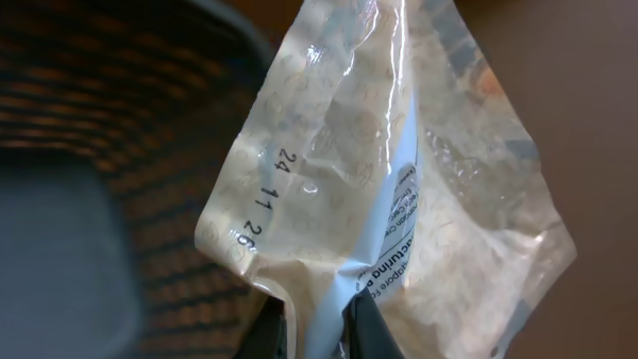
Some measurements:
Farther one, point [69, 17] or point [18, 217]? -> point [18, 217]
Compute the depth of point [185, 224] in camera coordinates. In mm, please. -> 395
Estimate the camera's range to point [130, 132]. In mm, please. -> 357
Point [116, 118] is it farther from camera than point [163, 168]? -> no
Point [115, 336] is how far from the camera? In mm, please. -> 351
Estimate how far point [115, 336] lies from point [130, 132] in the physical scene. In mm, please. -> 209
